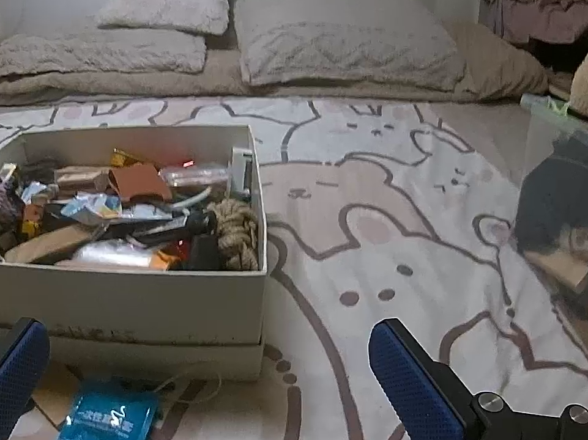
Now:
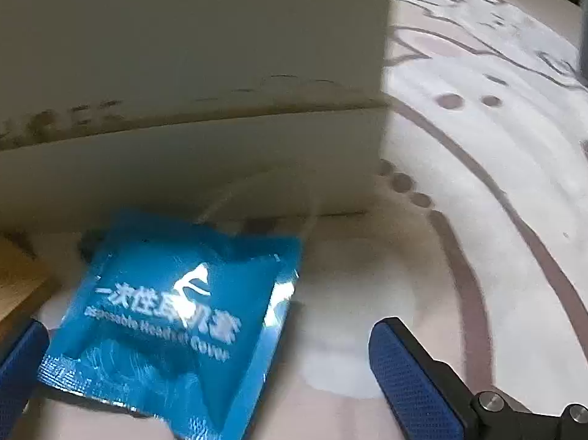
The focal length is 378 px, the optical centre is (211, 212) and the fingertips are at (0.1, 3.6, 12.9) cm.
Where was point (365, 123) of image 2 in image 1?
[251, 352]
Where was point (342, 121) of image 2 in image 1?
[238, 350]
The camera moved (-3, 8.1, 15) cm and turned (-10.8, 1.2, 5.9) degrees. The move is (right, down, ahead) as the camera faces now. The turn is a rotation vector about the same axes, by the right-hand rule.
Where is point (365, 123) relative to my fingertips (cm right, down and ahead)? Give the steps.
In image 1: (251, 352)
Lens distortion: too large to triangulate
Depth ≈ 13.7 cm
Right of the camera ≈ 6.0 cm
Down from the camera ≈ -3.5 cm
Offset = (right, down, depth) − fingertips = (6.0, -3.5, 13.7) − (0.1, 3.6, 12.9) = (5.9, -7.1, 0.8) cm
Between the fingers? no
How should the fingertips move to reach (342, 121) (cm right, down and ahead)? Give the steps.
In image 1: (238, 350)
Lens distortion: too large to triangulate
Depth ≈ 13.6 cm
Right of the camera ≈ 5.0 cm
Down from the camera ≈ -3.5 cm
Offset = (right, down, depth) − fingertips = (5.0, -3.5, 13.6) − (0.1, 3.6, 12.9) = (4.9, -7.1, 0.7) cm
Between the fingers? no
